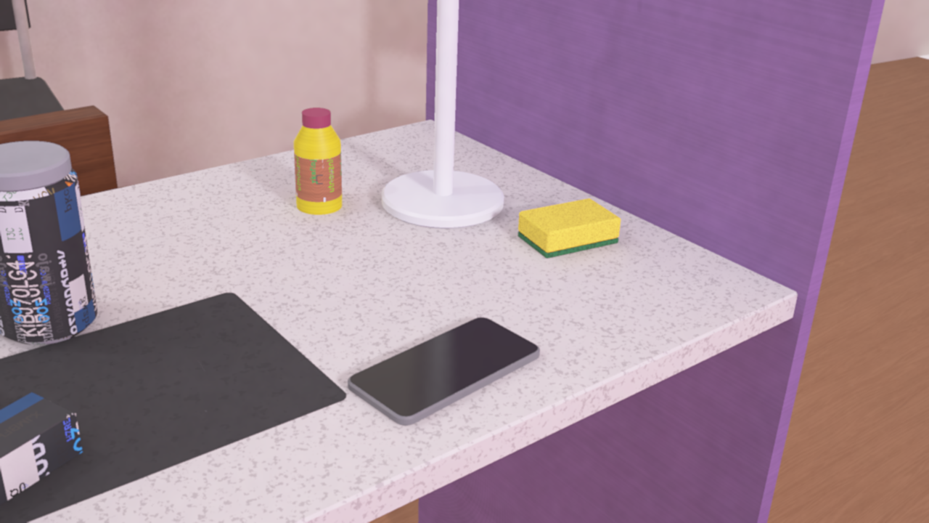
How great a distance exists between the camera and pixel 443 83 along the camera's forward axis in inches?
40.44

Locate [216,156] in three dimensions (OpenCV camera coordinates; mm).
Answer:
(-801, -339, 3210)

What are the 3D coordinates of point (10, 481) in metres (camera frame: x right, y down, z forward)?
(-0.295, 0.143, 0.646)

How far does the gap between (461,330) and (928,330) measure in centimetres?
200.4

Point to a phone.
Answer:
(442,370)

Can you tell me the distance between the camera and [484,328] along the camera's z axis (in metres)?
0.849

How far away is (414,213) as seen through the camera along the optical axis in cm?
104.2

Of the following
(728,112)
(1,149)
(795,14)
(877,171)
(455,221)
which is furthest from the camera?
(877,171)

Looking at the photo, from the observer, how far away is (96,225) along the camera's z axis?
102.0 cm

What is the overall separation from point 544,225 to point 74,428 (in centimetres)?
48.8

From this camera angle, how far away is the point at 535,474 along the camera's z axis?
1372 mm

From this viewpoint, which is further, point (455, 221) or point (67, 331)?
point (455, 221)

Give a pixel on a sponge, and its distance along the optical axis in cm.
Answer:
(568, 227), 98.8 cm

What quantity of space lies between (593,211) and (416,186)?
0.205m

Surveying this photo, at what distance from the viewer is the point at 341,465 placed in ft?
2.274

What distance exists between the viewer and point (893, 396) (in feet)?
7.251

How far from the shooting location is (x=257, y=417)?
0.739 metres

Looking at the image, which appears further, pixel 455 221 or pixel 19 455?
pixel 455 221

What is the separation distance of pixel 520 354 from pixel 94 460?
33.3 cm
